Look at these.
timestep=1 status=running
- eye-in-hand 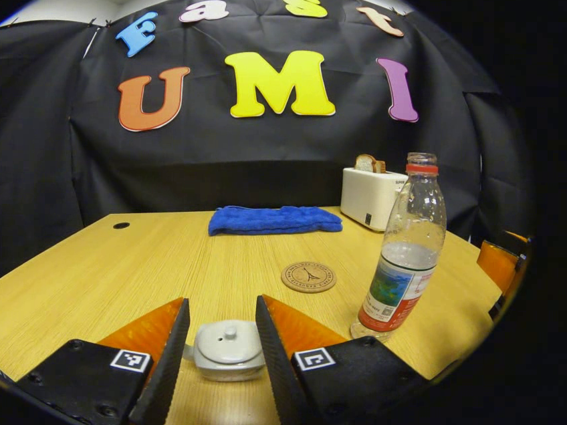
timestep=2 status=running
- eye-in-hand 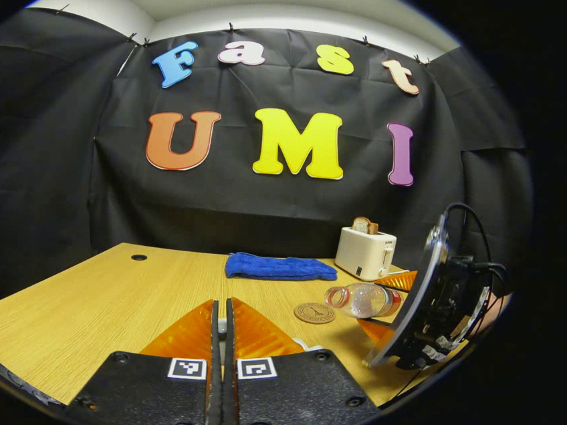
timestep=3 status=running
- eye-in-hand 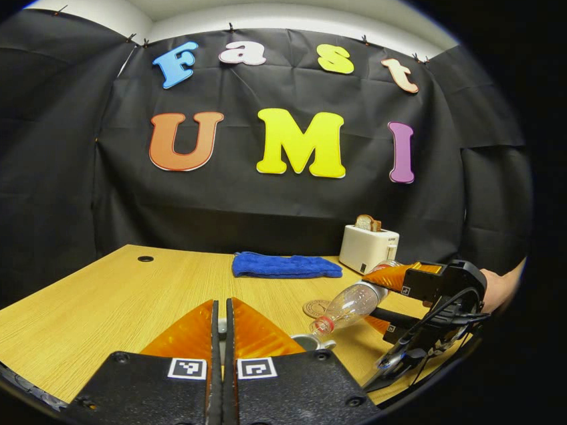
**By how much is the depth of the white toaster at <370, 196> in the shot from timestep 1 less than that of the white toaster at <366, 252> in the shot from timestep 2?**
3.6 in

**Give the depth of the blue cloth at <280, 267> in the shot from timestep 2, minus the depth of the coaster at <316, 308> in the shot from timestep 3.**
7.4 in

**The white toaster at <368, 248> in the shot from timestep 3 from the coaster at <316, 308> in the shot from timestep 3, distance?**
roughly 12.0 in

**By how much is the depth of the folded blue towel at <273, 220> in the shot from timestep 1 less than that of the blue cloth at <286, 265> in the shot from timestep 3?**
3.9 in

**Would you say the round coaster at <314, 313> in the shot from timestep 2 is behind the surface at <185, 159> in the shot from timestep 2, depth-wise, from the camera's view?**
no

